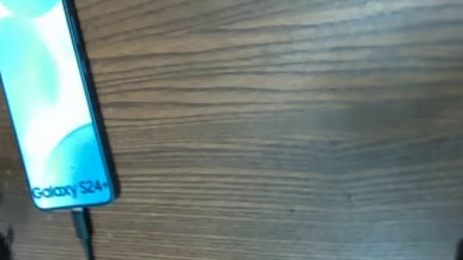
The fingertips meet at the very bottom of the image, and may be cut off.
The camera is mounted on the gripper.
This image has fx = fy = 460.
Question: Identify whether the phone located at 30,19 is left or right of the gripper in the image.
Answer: left

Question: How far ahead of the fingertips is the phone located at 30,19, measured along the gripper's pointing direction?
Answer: 23.5 cm

